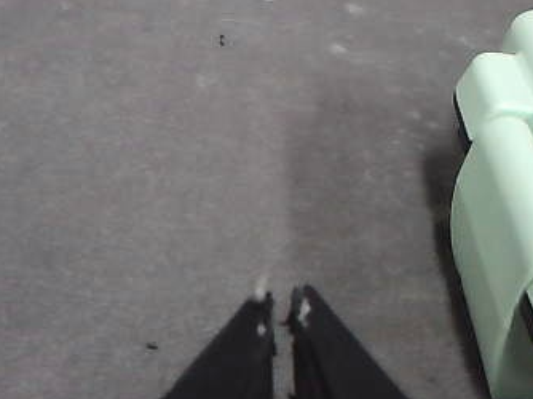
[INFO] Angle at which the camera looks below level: 38 degrees
